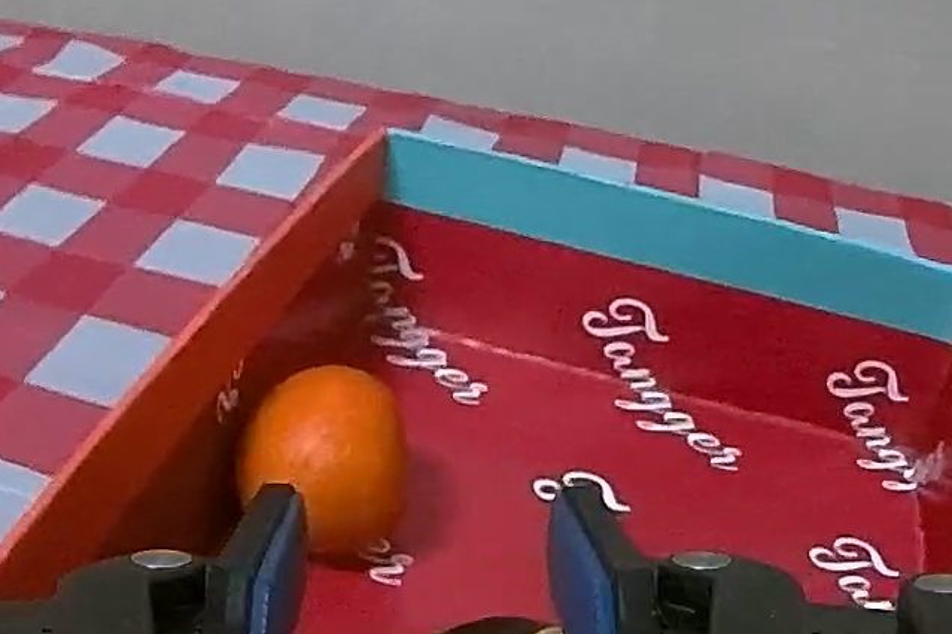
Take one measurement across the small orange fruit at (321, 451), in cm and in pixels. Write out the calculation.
Actual size: about 3.7 cm
Edges: (321, 366), (321, 552)
Apparent size = 552 - 366 = 186 px
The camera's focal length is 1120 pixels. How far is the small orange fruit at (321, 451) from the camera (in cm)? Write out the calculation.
Distance from the camera = focal length * actual size / apparent size = 1120 * 3.7 / 186 = 22.3 cm
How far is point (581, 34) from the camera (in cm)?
48.5
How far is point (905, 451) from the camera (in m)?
0.275
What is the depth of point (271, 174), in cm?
38.2
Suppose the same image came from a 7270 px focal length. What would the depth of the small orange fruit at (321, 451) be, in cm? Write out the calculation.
Distance from the camera = focal length * actual size / apparent size = 7270 * 3.7 / 186 = 144.6 cm
